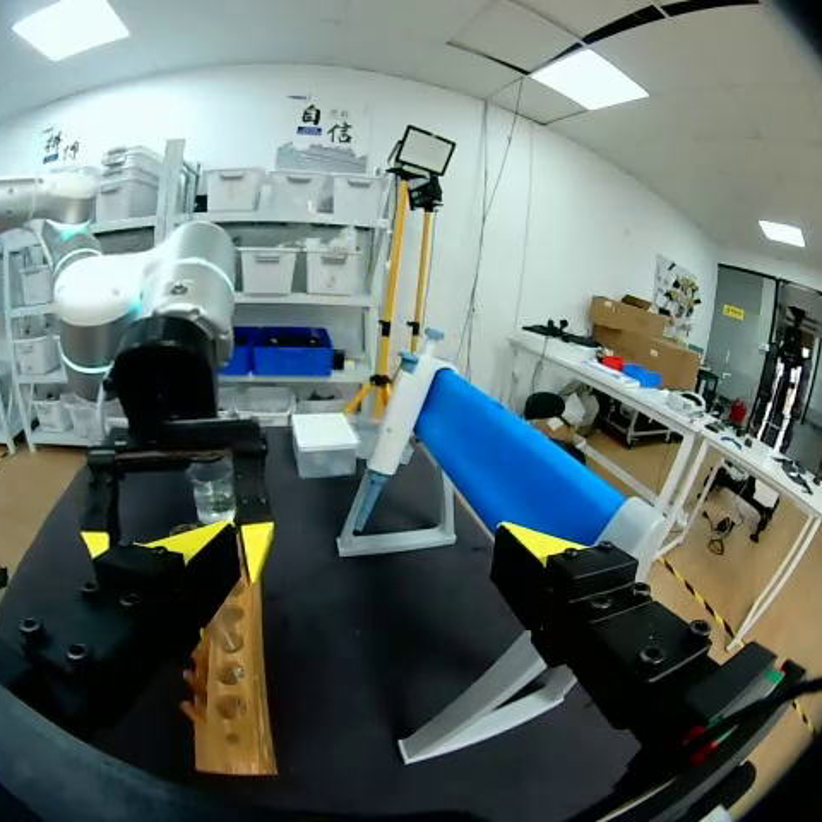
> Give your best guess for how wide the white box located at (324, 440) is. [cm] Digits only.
10.4
